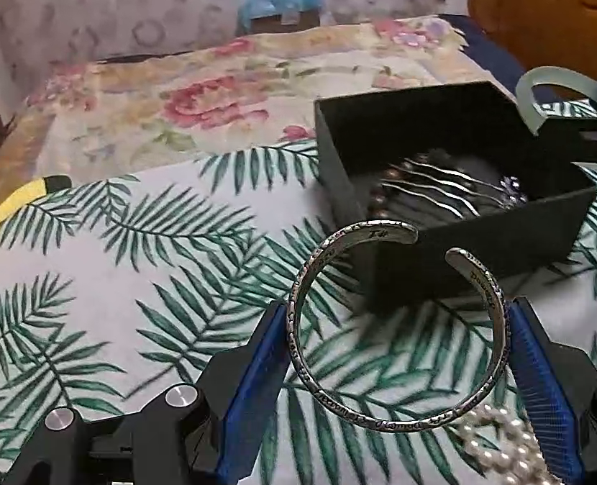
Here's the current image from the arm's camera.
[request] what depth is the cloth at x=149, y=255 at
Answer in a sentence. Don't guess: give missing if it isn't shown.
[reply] Relative to the camera, the cloth at x=149, y=255 sits at a depth of 0.273 m.
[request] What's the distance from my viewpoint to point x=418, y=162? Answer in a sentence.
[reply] Point x=418, y=162 is at a depth of 0.287 m.
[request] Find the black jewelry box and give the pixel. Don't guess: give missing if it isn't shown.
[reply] x=425, y=266
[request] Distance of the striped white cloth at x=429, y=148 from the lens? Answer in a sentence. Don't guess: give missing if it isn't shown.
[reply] missing
